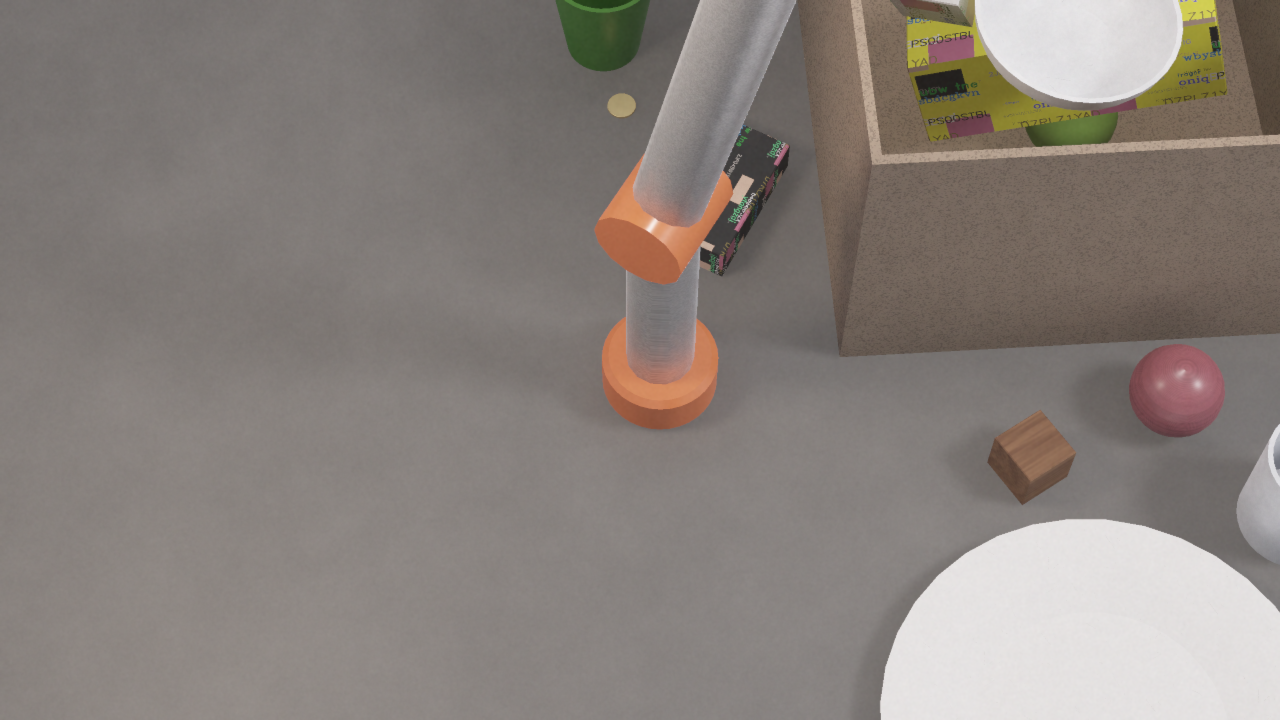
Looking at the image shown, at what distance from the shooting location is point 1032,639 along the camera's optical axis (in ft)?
4.489

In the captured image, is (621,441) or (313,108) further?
(313,108)

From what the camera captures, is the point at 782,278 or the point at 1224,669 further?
the point at 782,278

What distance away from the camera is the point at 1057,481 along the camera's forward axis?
1.418 meters

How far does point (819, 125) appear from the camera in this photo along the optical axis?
1501 millimetres

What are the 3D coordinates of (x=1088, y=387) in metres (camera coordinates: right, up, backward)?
(0.278, -0.017, -1.452)

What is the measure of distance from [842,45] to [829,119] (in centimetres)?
8.9

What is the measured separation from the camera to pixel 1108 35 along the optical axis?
1396 mm

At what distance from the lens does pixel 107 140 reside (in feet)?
5.032

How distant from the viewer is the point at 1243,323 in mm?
1455

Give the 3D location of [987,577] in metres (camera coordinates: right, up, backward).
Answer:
(0.204, -0.128, -1.376)

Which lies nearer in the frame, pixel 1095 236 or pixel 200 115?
pixel 1095 236

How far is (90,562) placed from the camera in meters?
1.393

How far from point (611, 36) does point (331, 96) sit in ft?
0.630

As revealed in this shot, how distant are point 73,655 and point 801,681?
1.391ft

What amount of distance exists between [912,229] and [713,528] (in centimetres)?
22.0

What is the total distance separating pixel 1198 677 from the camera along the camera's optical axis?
1358mm
